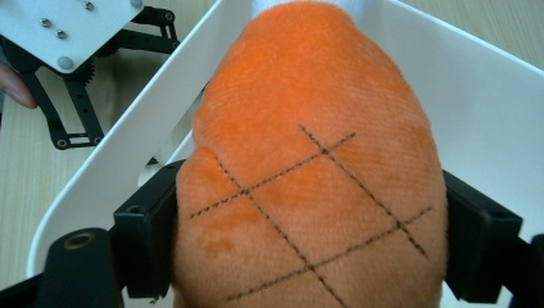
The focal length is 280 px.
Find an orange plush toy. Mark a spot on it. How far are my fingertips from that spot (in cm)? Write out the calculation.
Where the fingertips would meet: at (293, 170), depth: about 11.2 cm
Orange plush toy: at (308, 167), depth: about 5.6 cm
Ahead = object depth - fingertip depth = 5.6 - 11.2 = -5.6 cm
Right of the fingertips: about -0.1 cm
Down from the fingertips: about -0.4 cm
Straight-line distance = sqrt(ahead^2 + right^2 + down^2) = sqrt((-5.6)^2 + (-0.1)^2 + (-0.4)^2) = 5.6 cm
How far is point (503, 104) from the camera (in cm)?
14.9
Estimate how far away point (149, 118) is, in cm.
13.3
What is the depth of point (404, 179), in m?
0.059
